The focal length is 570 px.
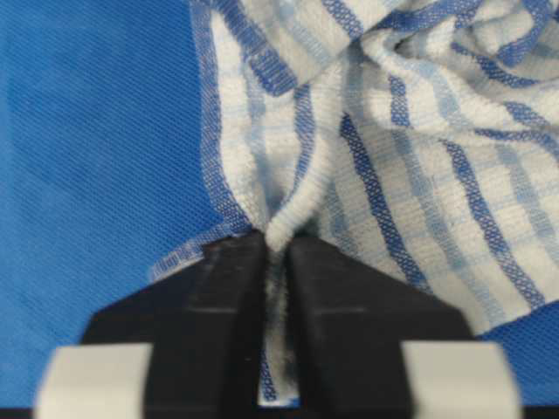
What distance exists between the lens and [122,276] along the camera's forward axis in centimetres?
17.6

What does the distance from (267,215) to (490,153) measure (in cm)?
6.2

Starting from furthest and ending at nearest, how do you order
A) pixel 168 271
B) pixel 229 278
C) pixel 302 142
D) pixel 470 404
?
pixel 168 271 > pixel 302 142 > pixel 229 278 > pixel 470 404

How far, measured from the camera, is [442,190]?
152 millimetres

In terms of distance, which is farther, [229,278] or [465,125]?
[465,125]

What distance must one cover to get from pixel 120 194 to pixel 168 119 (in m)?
0.028

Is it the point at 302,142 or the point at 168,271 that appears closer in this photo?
the point at 302,142

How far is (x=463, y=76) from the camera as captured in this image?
14.9cm

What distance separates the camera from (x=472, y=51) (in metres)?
0.151

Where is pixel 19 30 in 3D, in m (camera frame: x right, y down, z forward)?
(-0.086, -0.063, 0.190)

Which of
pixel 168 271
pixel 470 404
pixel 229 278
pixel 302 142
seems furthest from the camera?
pixel 168 271

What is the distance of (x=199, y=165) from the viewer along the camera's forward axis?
178 millimetres

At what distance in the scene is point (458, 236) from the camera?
0.152 m

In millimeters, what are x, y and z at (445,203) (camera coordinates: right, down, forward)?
(46, -4, 152)

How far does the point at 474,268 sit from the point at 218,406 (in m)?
0.096

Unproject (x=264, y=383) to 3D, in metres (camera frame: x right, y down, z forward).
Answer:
(-0.003, 0.042, 0.143)

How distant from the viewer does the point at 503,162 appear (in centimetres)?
15.1

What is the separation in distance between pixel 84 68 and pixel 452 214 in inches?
4.91

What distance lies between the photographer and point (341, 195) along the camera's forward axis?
0.495ft

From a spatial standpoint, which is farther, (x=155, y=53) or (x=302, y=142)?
(x=155, y=53)

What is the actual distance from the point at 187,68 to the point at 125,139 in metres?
0.030

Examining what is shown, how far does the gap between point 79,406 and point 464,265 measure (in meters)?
0.112

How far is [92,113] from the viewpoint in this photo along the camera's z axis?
0.183 meters
